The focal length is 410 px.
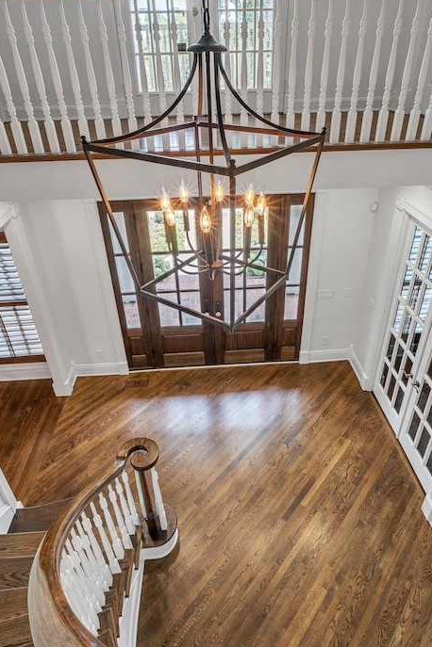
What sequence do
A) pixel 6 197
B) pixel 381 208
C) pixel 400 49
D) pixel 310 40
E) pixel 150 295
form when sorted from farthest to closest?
pixel 381 208, pixel 400 49, pixel 6 197, pixel 310 40, pixel 150 295

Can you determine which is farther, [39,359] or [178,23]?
[39,359]

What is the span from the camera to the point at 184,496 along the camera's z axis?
3645 millimetres

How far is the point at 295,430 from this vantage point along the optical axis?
416cm

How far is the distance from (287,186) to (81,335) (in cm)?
305

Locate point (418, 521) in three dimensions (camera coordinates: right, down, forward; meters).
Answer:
(1.60, 1.54, 3.41)

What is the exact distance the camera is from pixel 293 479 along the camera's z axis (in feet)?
12.3

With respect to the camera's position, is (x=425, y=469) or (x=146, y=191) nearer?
(x=146, y=191)

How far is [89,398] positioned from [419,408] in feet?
10.8

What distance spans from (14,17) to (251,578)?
4613 millimetres

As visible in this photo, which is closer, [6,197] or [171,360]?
[6,197]

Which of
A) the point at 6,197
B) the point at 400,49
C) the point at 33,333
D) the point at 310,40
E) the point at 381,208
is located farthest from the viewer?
the point at 33,333

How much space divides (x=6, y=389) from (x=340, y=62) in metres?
4.69

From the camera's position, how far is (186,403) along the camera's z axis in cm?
450

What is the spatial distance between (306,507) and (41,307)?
9.97ft

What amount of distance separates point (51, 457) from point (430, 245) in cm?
386

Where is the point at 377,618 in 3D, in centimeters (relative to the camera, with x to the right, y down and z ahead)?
(107, 192, 291)

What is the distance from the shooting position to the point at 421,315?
342 centimetres

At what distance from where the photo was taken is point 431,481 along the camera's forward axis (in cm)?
340

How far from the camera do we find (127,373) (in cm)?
489

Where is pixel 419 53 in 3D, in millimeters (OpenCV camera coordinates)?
(1721, -2296, 3210)

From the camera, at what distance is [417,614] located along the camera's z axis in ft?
9.58

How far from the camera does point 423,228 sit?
318 cm
